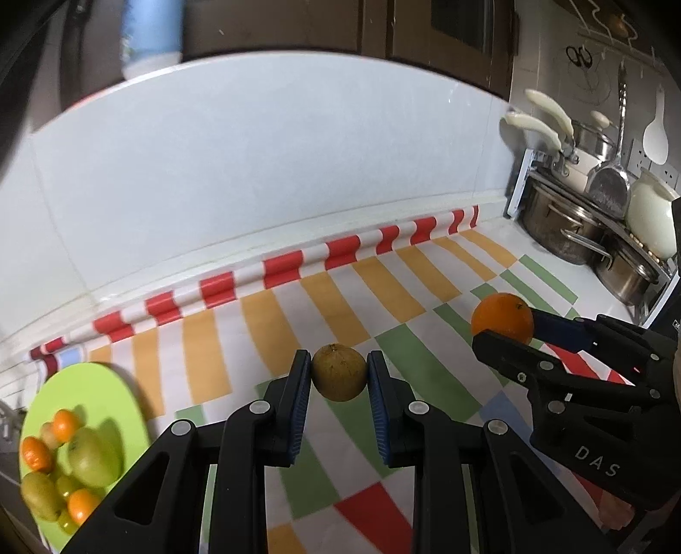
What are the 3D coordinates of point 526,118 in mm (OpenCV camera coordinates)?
(320, -280, 313)

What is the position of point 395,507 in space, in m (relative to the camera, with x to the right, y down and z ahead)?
(0.039, 0.159, 0.129)

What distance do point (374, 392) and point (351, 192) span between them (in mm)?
260

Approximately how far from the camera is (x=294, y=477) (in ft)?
0.480

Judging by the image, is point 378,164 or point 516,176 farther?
point 516,176

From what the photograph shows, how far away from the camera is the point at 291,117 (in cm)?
22.0

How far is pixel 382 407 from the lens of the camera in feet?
0.260

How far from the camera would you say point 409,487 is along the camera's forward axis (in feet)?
0.462

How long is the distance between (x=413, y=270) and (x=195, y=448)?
12.36 inches

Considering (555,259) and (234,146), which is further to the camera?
(555,259)

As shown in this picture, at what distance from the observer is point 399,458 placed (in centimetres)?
6.2

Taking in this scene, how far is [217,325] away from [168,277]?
0.076 metres

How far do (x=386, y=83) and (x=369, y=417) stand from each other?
0.333 m

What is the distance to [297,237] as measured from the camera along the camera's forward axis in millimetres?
301

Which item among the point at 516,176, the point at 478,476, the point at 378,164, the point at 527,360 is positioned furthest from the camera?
the point at 516,176

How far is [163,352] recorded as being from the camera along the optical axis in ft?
0.719

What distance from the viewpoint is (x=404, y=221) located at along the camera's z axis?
13.93 inches

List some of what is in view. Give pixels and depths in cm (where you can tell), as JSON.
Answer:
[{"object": "small brownish-yellow fruit", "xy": [339, 372], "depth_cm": 10.8}, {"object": "lime-green plate", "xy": [104, 386]}, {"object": "striped cloth", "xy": [272, 325], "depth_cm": 25.6}, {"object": "white tiled wall", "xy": [255, 170], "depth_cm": 23.6}]
